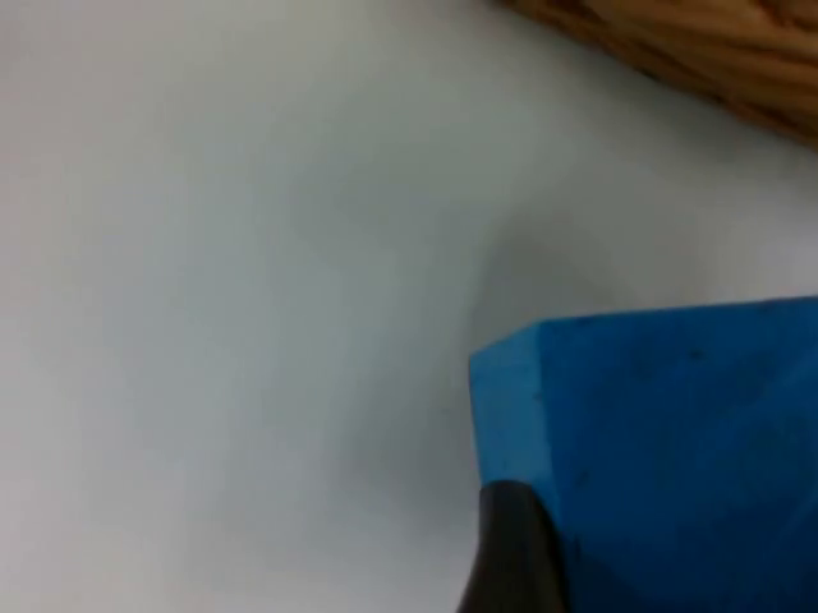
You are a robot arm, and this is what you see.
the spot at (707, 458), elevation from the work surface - 0.055 meters
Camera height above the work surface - 0.164 meters
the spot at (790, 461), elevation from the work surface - 0.056 meters
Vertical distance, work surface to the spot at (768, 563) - 0.056 meters
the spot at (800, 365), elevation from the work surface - 0.055 meters
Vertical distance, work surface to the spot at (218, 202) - 0.000 meters
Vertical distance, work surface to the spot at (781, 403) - 0.055 meters
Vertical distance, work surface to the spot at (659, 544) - 0.056 meters
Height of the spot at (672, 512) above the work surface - 0.056 meters
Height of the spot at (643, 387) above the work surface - 0.055 meters
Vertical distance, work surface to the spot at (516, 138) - 0.000 meters
